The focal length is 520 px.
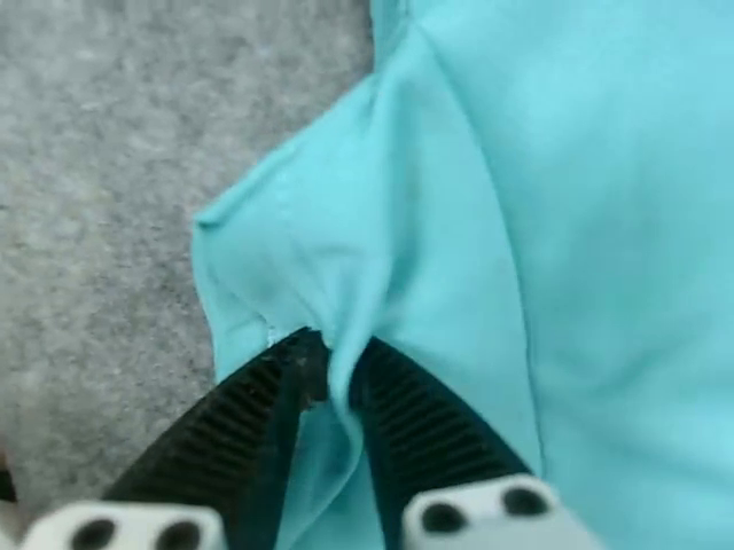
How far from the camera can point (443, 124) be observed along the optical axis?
0.310 ft

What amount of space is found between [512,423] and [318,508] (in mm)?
53

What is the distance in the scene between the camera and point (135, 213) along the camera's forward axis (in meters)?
0.105

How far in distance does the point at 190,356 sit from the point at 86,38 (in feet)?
0.223

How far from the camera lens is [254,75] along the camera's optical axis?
0.092m

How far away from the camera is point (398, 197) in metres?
0.099

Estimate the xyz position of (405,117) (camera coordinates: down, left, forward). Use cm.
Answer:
(-2.7, -0.8, 9.3)

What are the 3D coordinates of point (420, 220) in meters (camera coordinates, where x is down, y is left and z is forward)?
(-0.009, -0.012, 0.103)

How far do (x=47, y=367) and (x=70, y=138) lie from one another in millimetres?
57

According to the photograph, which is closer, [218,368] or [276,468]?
[276,468]

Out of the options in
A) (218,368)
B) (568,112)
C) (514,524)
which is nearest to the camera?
(514,524)

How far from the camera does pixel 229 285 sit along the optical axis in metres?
0.110

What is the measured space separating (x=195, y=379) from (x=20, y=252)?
46 millimetres

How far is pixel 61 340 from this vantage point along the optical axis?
12.0 cm

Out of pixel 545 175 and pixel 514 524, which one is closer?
pixel 514 524

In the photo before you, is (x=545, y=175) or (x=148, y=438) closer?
(x=545, y=175)

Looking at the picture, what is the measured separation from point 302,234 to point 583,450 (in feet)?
0.290

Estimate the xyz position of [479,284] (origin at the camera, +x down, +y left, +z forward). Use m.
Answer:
(0.004, -0.025, 0.109)

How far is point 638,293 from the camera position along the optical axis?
11.1 cm

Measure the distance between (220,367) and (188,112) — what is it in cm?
5.6

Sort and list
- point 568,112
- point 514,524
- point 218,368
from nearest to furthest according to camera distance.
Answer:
point 514,524 → point 568,112 → point 218,368

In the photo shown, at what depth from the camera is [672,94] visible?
0.092 metres

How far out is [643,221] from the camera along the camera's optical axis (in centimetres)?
10.4
